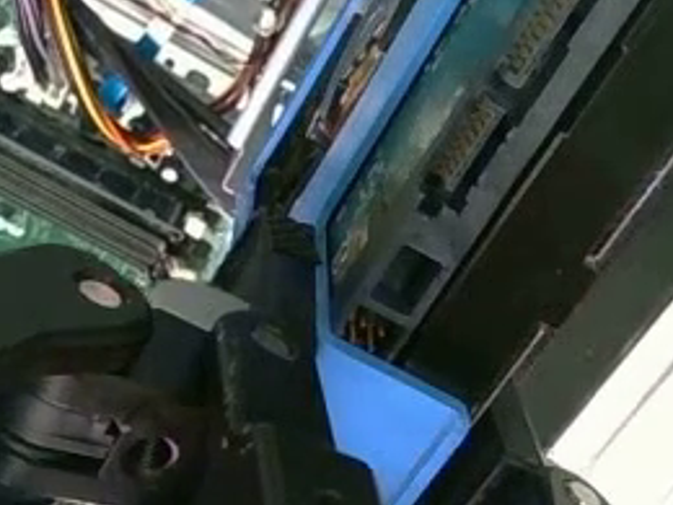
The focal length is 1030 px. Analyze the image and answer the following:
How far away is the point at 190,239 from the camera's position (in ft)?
1.256

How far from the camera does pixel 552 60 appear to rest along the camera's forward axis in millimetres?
119

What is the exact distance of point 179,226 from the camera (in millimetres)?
383

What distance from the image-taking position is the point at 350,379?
0.120 metres

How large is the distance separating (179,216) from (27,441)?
0.285m

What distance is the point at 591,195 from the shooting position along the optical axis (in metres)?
0.123

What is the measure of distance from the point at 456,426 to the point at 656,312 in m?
0.126

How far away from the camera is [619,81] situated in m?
0.119

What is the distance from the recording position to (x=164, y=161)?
0.380m

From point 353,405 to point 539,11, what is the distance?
0.049 meters

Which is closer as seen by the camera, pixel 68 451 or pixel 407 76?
pixel 68 451

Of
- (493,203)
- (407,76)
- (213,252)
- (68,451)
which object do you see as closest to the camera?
(68,451)

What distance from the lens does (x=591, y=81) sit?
11.9 cm

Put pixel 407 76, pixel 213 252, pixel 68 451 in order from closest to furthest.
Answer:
pixel 68 451 < pixel 407 76 < pixel 213 252

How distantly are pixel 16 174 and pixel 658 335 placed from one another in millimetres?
266

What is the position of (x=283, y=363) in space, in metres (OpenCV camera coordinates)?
(-0.006, 0.012, 0.111)

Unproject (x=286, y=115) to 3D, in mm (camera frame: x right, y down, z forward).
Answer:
(-10, -27, 208)

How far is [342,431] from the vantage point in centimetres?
12.2

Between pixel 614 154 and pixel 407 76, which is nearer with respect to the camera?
pixel 614 154

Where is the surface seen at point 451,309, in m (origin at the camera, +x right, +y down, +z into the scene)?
(0.014, 0.007, 0.129)

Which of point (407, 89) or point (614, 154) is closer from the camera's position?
point (614, 154)

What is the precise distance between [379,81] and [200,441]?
2.63 inches
